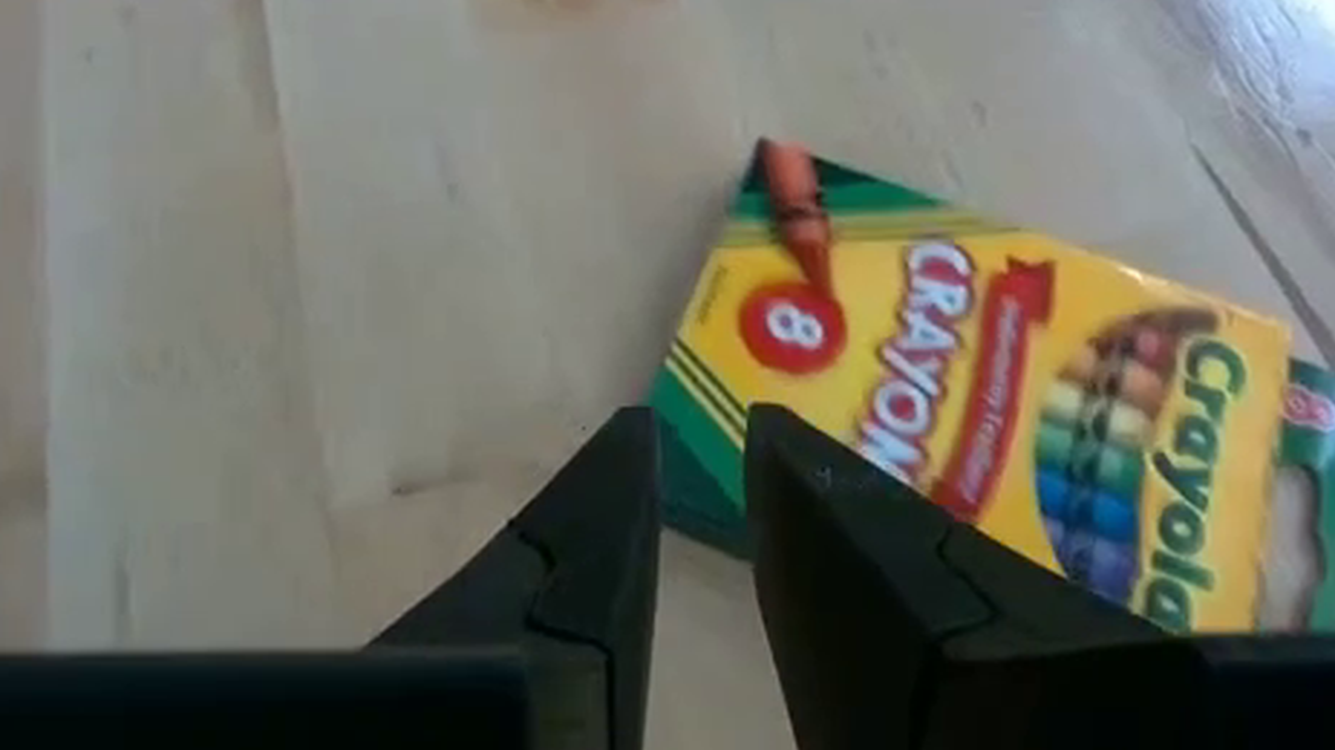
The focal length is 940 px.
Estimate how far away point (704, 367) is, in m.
0.15
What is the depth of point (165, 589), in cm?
14.4
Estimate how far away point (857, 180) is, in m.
0.17
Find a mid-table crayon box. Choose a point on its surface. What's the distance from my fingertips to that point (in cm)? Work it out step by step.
Where the fingertips would meet: at (717, 456), depth: about 10.9 cm
Mid-table crayon box: at (1045, 385), depth: about 14.7 cm
Ahead = object depth - fingertip depth = 14.7 - 10.9 = 3.8 cm
Right of the fingertips: about 5.5 cm
Down from the fingertips: about -0.5 cm
Total distance = sqrt(ahead^2 + right^2 + down^2) = sqrt(3.8^2 + 5.5^2 + (-0.5)^2) = 6.7 cm
